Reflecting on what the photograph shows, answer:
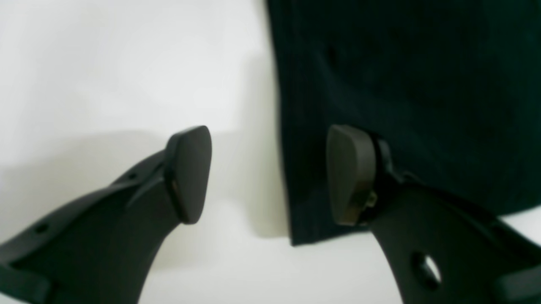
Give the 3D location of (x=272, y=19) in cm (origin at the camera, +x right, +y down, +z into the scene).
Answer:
(-0.2, -8.2, 13.8)

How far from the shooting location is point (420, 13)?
14.1cm

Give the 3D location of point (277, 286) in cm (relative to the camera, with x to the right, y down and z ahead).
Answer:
(0.2, 9.1, 15.8)

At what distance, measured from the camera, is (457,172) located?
135 millimetres

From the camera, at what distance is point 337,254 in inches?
6.07

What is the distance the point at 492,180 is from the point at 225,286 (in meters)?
0.18

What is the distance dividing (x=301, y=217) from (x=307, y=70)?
0.298 feet

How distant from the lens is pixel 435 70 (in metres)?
0.13

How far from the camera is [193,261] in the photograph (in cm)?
16.0

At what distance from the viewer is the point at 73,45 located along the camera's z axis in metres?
0.14

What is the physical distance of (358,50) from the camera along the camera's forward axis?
0.13 metres

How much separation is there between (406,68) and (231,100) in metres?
0.10

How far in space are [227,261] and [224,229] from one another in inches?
0.89

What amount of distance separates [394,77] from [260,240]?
13.1 centimetres

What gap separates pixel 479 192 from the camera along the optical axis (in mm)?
135

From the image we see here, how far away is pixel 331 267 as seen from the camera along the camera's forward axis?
15.5cm

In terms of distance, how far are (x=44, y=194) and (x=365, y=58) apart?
225 mm

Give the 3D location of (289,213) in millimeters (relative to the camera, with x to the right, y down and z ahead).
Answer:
(9, 39, 151)
